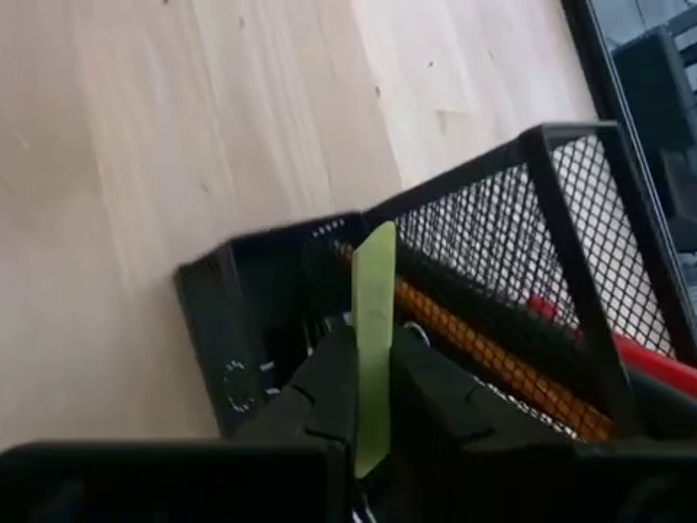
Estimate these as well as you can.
Query: Would you say the surface at (x=426, y=118) lies more than 130 millimetres from where the camera is? (yes/no)
Result: yes
Query: Between the surface at (x=392, y=132) and the surface at (x=330, y=154), what's the distance? Answer in millimeters.
Result: 53 millimetres
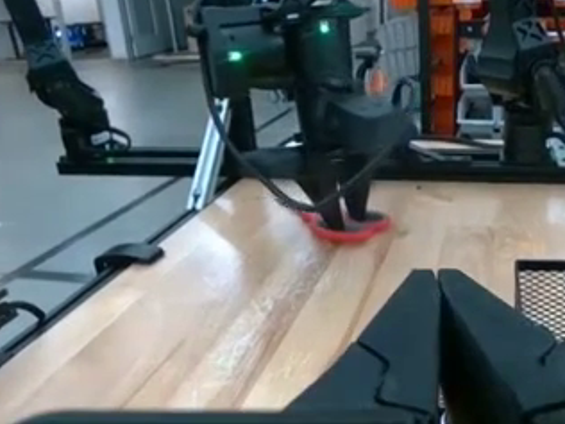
Query: Would you say the surface at (x=43, y=199) lies more than 1800 millimetres from where the camera is? (yes/no)
Result: yes
Query: Between the surface at (x=40, y=322) and the surface at (x=426, y=195), what's the distance? Answer in millimeters.
Result: 394 millimetres
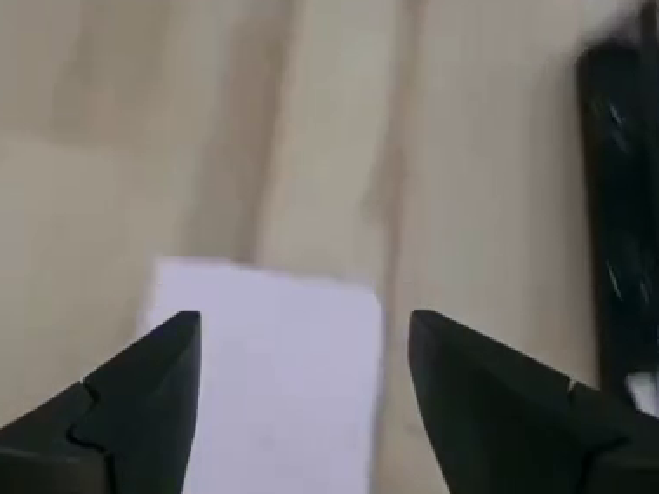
Query: Would you say the surface at (x=159, y=411) lies more than 30 millimetres from where the camera is? (yes/no)
Result: yes
Query: Between the surface at (x=164, y=186) and the surface at (x=320, y=461), what's the distance? Answer in millimeters.
Result: 105 millimetres
